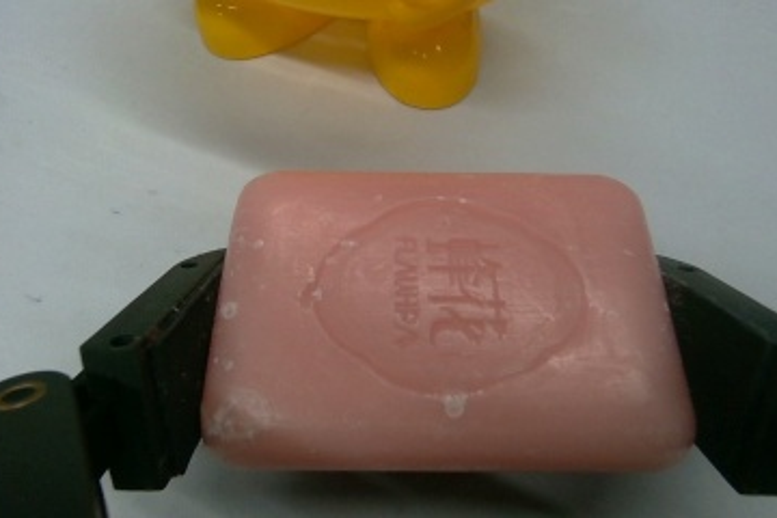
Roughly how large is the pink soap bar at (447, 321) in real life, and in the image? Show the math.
True size ~ 7.1 cm
Edge pixels: (216, 321), (670, 321)
Apparent size = 670 - 216 = 454 px
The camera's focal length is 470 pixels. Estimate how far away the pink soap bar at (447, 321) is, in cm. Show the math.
Depth = focal length * true size / apparent size = 470 * 7.1 / 454 = 7.4 cm
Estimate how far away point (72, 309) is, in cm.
10.9
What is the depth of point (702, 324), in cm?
7.3
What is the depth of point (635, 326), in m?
0.071
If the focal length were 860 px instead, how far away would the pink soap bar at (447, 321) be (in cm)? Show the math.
Depth = focal length * true size / apparent size = 860 * 7.1 / 454 = 13.4 cm
